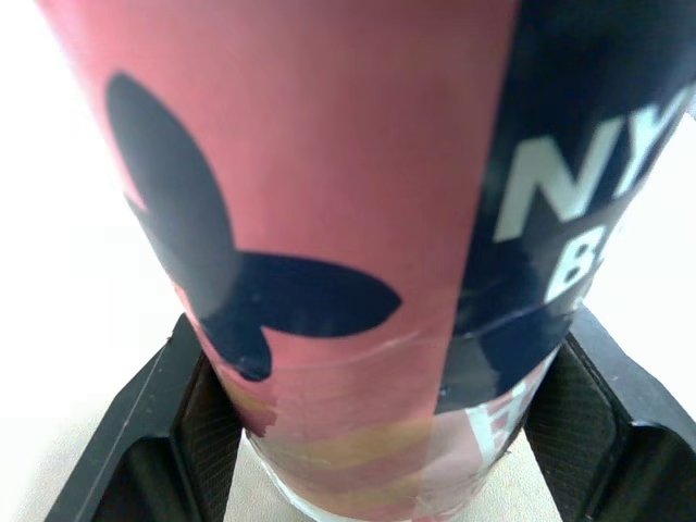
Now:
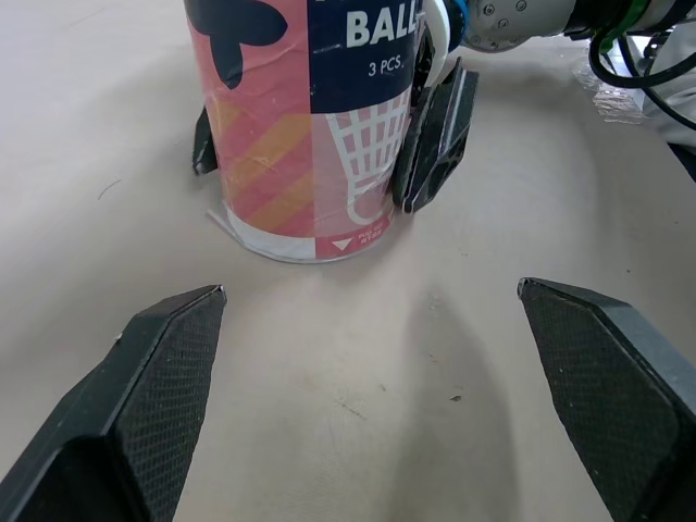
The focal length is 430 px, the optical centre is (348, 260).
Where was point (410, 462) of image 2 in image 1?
out of view
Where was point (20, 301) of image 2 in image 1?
out of view
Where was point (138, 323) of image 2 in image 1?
on the gripper
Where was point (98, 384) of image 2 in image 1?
on the gripper
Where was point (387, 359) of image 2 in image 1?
out of view
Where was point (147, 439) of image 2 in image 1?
on the gripper
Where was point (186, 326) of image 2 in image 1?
on the gripper
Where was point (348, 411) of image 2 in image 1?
out of view
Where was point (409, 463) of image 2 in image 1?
out of view
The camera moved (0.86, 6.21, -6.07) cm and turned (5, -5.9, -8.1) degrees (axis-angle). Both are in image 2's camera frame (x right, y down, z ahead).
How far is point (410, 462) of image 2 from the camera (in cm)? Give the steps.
In image 1: out of view, so can't triangulate
Estimated depth ≈ 9.5 cm
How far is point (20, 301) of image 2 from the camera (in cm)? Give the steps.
In image 1: out of view, so can't triangulate
Estimated depth ≈ 12.5 cm
